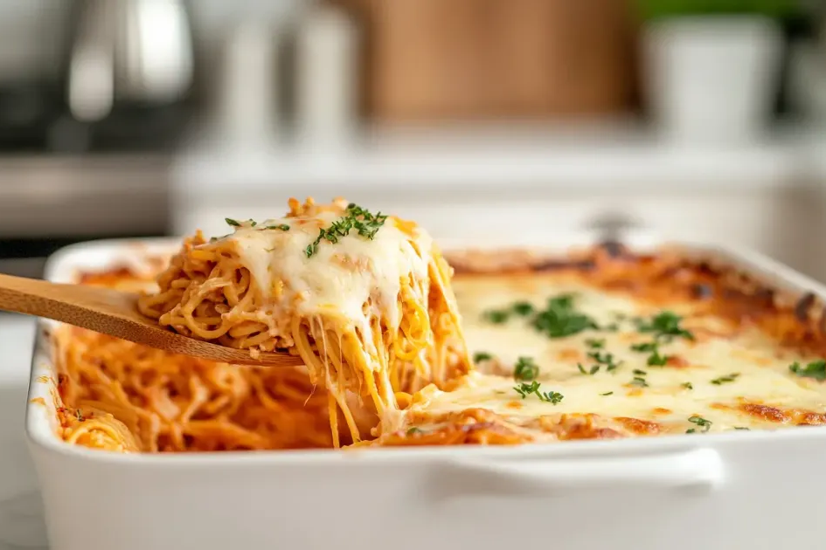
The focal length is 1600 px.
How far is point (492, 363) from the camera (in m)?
0.606
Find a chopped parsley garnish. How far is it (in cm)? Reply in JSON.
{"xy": [349, 225], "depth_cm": 55.7}
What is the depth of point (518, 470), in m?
0.452
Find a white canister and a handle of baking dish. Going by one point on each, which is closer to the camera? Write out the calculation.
White canister: at (711, 77), depth ≈ 123.8 cm
Handle of baking dish: at (597, 471), depth ≈ 45.3 cm
Compare the depths: 45.3 < 123.8
Closer to the camera: handle of baking dish
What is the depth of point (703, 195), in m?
1.144
